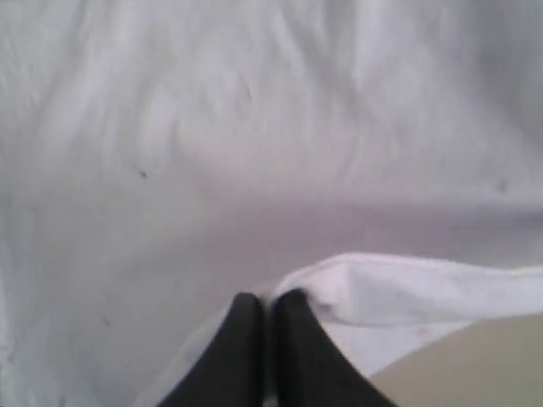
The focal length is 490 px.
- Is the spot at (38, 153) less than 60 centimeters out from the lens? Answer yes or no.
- Yes
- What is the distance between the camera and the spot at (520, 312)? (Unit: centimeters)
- The range from the camera to the spot at (520, 312) is 18.8 centimeters.
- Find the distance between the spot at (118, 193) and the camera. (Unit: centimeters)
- Looking through the camera, the spot at (118, 193) is about 30.8 centimeters away.
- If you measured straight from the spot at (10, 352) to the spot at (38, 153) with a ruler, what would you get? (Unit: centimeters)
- As the crow flies, the spot at (10, 352) to the spot at (38, 153) is 18.5 centimeters.
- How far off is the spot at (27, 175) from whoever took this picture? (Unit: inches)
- Looking through the camera, the spot at (27, 175) is about 14.4 inches away.
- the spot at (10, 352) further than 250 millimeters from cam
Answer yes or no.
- Yes
